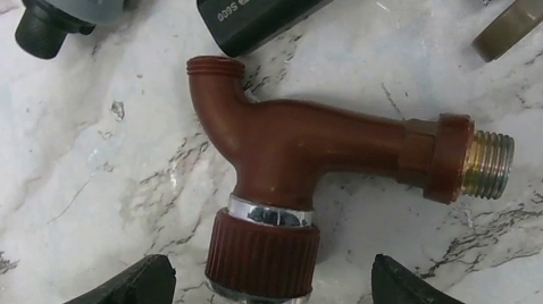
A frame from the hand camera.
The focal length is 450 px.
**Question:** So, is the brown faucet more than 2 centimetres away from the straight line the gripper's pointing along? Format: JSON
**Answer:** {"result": true}

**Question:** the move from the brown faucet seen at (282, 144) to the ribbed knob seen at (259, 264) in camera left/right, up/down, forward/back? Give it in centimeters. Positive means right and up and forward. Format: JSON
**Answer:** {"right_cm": -0.7, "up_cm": -3.8, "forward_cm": -0.2}

